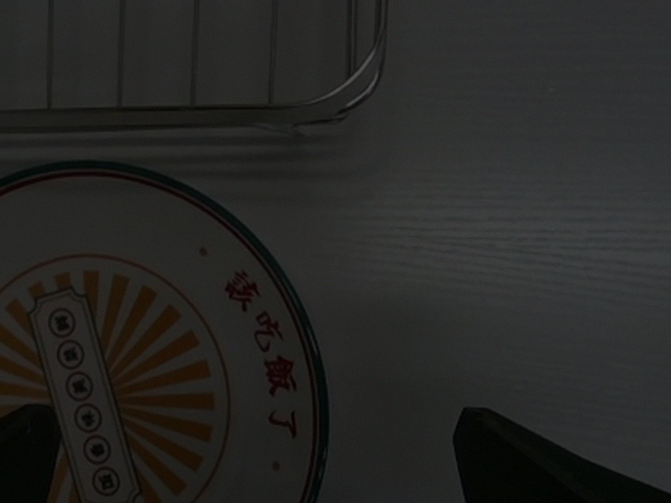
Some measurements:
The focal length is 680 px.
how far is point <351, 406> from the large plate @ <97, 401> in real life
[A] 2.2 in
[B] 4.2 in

B

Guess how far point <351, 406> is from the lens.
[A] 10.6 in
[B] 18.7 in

A

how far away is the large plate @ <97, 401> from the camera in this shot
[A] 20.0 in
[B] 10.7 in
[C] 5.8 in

B

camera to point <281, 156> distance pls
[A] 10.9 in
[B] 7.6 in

A

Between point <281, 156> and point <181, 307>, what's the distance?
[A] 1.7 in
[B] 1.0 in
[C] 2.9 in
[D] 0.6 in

C

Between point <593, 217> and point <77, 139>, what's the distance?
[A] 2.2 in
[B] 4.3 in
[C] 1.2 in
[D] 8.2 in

D

